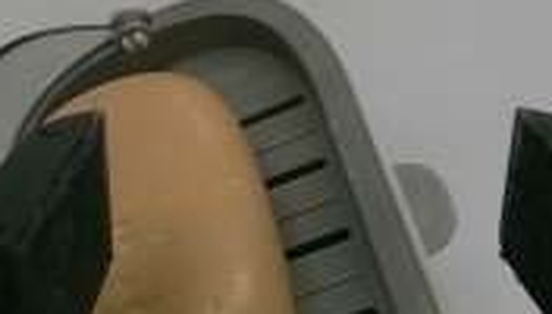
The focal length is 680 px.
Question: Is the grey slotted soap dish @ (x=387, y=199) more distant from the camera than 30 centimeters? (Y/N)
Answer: N

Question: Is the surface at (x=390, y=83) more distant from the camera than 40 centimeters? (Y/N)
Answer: N

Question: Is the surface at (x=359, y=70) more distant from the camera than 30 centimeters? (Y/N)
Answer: N

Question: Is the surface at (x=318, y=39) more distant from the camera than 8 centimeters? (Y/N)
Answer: Y

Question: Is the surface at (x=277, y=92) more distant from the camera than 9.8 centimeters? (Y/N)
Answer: Y

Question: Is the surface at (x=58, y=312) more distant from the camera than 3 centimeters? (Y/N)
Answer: Y

